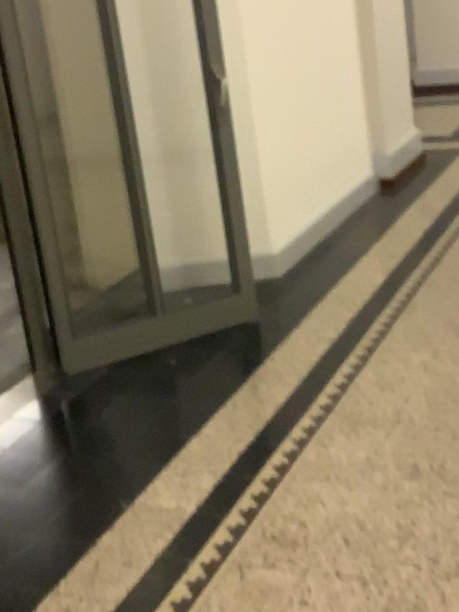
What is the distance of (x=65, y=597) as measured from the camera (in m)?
2.58

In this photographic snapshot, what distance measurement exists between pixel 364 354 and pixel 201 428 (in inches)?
28.6

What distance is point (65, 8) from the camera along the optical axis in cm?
434

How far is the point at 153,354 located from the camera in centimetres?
398

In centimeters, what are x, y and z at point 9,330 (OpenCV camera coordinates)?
(-98, 11, 453)

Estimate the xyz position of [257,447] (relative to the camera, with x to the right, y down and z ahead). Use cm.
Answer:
(9, 43, 316)

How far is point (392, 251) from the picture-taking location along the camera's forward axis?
465 centimetres

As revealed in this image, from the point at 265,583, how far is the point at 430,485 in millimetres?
579

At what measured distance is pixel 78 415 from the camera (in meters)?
3.55

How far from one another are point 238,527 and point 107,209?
2165 millimetres

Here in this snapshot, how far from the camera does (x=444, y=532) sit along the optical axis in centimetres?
262

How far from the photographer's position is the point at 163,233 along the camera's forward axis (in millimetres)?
4482

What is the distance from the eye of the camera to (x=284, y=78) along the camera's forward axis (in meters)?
4.80

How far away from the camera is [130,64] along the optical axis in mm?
4419

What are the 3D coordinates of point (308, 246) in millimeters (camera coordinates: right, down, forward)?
(385, -289, 4905)
